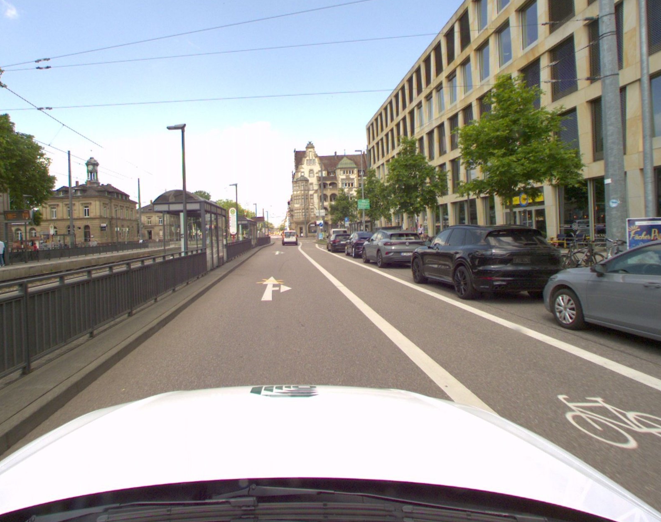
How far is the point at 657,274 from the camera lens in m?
5.40

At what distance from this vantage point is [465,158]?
15.6 meters

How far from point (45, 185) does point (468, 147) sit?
111 feet

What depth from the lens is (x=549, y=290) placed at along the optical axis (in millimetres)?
7116

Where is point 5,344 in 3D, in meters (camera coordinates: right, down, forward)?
(-3.12, 0.80, 3.54)

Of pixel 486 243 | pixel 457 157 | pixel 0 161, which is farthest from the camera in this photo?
pixel 0 161

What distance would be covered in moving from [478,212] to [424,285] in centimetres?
2296

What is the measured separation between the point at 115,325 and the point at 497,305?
7.20 metres

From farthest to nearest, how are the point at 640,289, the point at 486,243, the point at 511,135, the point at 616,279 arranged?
1. the point at 511,135
2. the point at 486,243
3. the point at 616,279
4. the point at 640,289

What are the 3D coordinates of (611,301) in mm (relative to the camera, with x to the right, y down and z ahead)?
(3682, 504, 5993)

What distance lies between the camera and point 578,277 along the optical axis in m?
6.56

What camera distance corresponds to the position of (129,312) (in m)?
6.51

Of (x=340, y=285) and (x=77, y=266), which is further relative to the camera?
(x=77, y=266)

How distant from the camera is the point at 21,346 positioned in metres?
3.71

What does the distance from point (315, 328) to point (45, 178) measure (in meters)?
36.6

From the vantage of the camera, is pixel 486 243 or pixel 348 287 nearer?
pixel 486 243

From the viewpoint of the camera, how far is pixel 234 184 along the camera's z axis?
994 inches

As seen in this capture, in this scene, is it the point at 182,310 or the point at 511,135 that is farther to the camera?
the point at 511,135

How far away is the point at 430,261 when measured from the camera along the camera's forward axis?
38.6 ft

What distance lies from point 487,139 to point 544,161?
6.57 feet

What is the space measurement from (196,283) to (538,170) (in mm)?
12080

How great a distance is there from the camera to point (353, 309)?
8156mm

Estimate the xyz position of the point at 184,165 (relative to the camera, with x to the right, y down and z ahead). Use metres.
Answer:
(-4.38, -2.79, 11.37)
